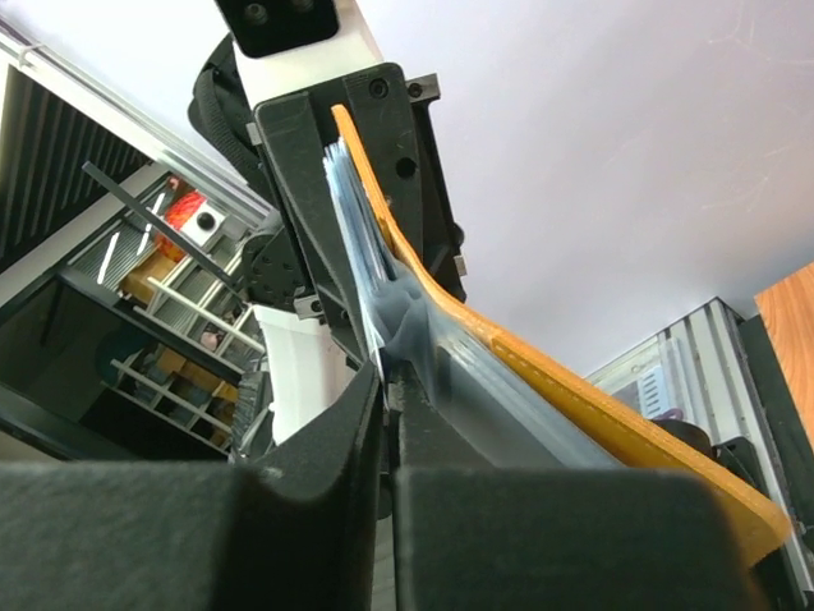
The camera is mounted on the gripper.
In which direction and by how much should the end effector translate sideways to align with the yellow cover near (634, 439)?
46 mm to the right.
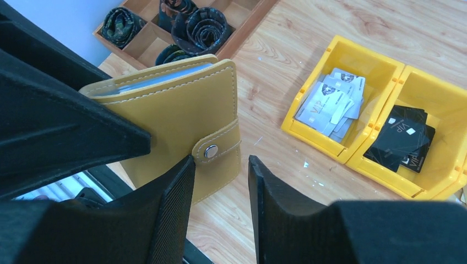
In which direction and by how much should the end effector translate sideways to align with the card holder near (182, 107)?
18 mm to the left.
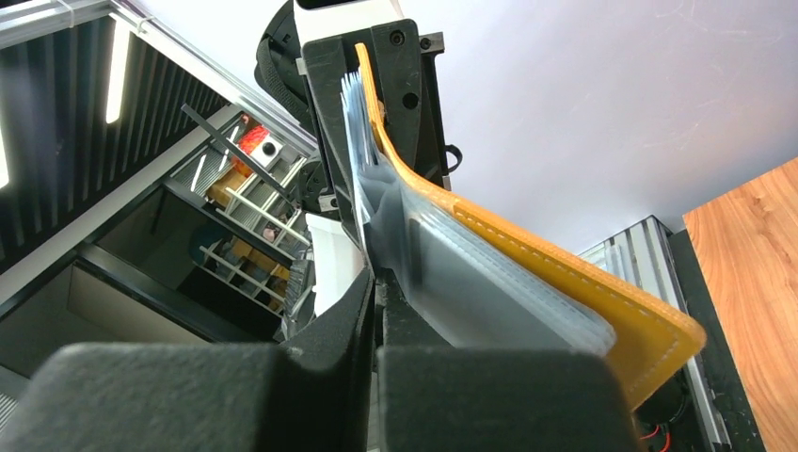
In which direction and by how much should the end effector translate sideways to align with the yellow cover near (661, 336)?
56 mm to the right.
